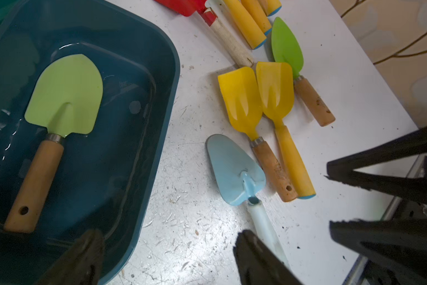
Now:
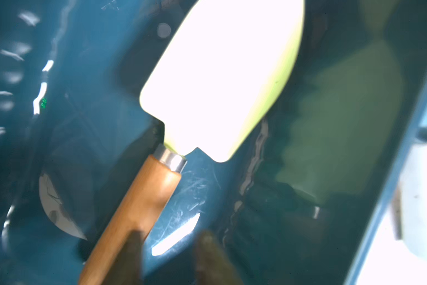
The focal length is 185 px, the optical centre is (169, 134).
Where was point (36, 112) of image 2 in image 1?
[13, 134]
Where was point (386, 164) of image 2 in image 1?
[158, 136]
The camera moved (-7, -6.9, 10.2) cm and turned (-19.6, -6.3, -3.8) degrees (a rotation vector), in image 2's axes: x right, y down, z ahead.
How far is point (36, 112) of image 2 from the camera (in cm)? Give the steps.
Match in image 1: (13, 134)
Lens distortion: small
Corrected for the turn = (13, 134) rotated by (19.6, 6.3, 3.8) degrees = (39, 61)
Disparity in y = 61 - 112 = -51 px
Pixels from centre = 61 - 134 = -73 px
Depth = (focal length · move down - pixels from centre · move ahead) / disparity = (185 · (-6.9) - (-73) · 10.2) / (-51) = (-1276.5 - (-744.6)) / (-51) = -531.9 / (-51) = 10.4 cm
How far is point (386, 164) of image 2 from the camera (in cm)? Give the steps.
Match in image 1: (158, 136)
Lens distortion: small
Corrected for the turn = (158, 136) rotated by (19.6, 6.3, 3.8) degrees = (181, 70)
Disparity in x = 181 - 386 = -205 px
Pixels from centre = 181 - 169 = 12 px
Depth = (focal length · move right - pixels from centre · move ahead) / disparity = (185 · (-7) - 12 · 10.2) / (-205) = (-1295 - 122.4) / (-205) = -1417.4 / (-205) = 6.9 cm
